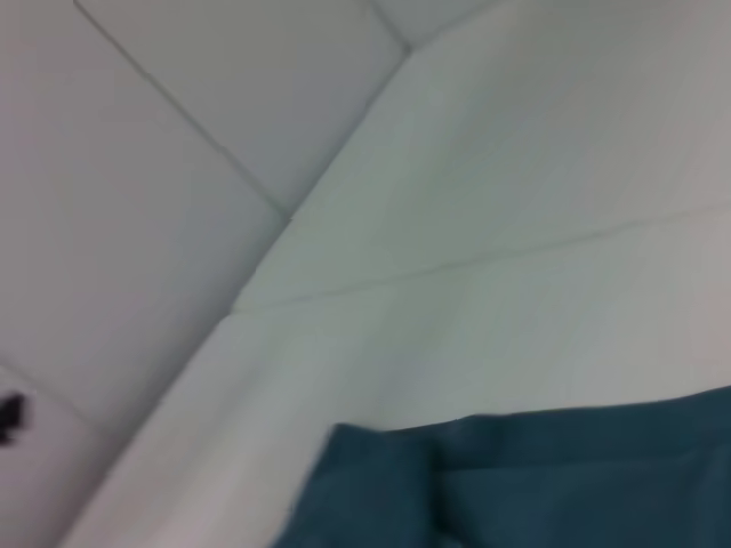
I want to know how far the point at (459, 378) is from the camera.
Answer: 45.6 centimetres, roughly.
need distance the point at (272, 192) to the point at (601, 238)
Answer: It's about 64.8 centimetres.
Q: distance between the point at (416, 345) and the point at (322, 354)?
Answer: About 13.0 centimetres, straight-line.
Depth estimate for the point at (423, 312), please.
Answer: That's 55.1 centimetres.
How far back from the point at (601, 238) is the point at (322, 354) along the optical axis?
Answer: It's 16.5 centimetres deeper.
